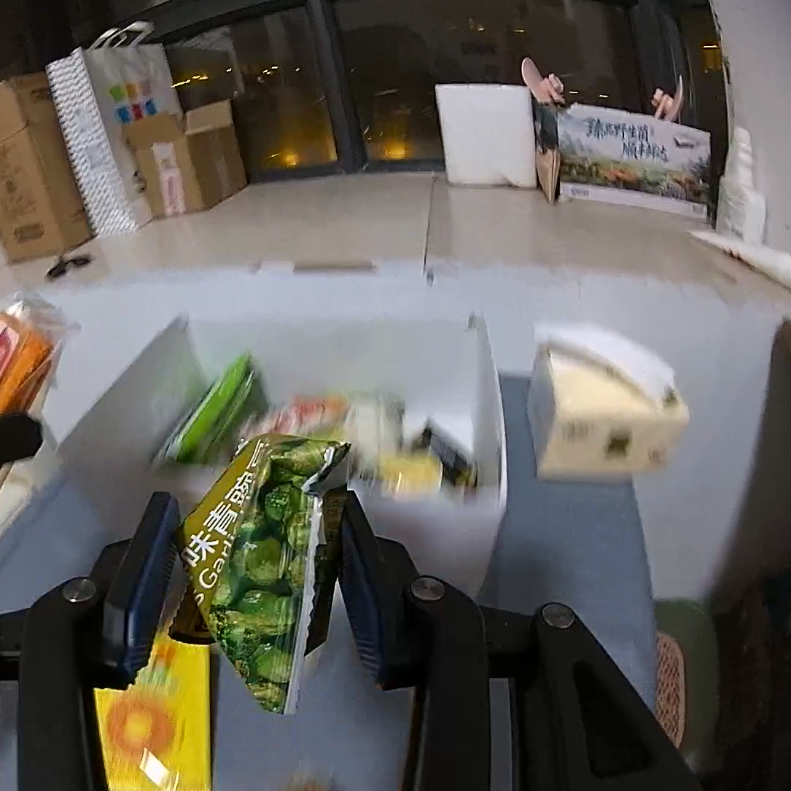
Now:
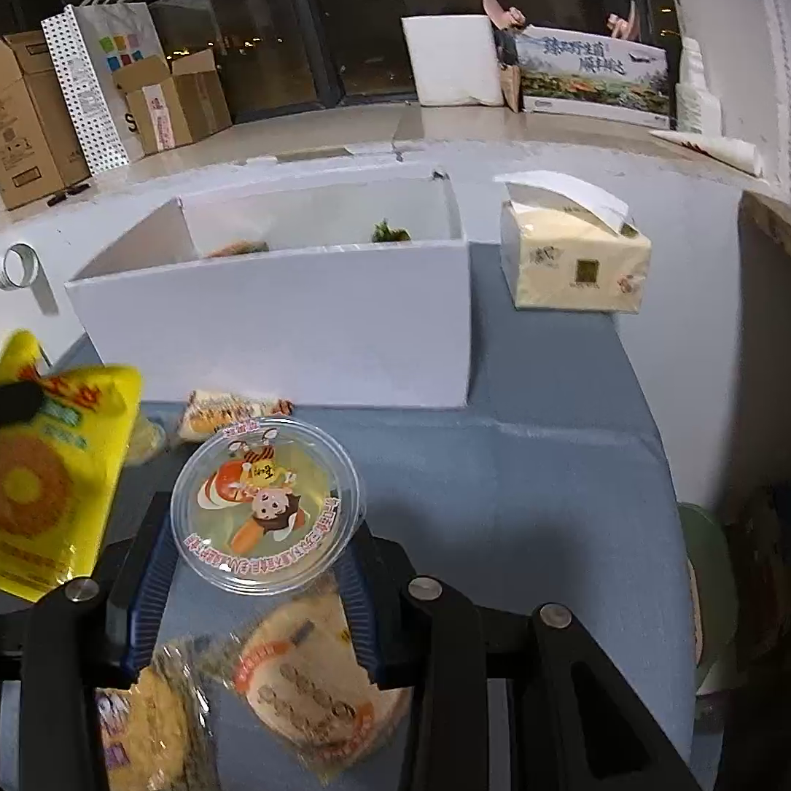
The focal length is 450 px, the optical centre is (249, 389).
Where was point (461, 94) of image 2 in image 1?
[493, 175]
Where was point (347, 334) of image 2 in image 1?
hidden
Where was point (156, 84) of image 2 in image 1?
[168, 142]
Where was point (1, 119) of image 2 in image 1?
[3, 169]
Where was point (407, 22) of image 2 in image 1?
[441, 90]
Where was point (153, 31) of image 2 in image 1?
[168, 76]
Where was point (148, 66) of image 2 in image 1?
[160, 123]
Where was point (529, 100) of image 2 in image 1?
[565, 188]
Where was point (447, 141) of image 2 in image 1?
[484, 262]
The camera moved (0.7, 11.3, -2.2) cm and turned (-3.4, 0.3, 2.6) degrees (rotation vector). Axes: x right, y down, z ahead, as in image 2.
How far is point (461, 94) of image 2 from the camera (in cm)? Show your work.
Match in image 1: (493, 175)
Lens distortion: too large to triangulate
Depth by eye: about 60.8 cm
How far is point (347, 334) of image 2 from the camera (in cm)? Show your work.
Match in image 1: hidden, so can't triangulate
Depth by eye: about 26.9 cm
